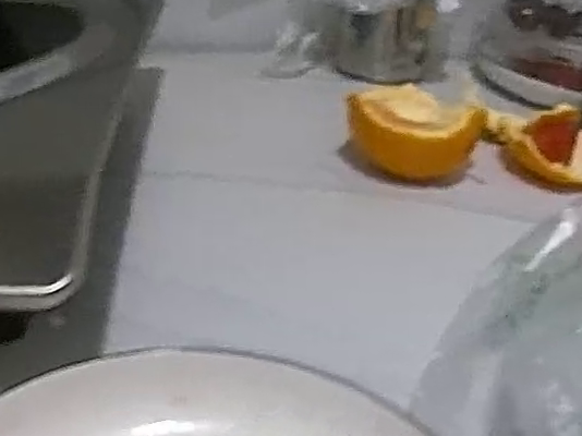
Could a parallel gripper set to 48 mm close around the orange wedge @ (x=417, y=137)? Write 1 for yes and 0 for no.
=> 0
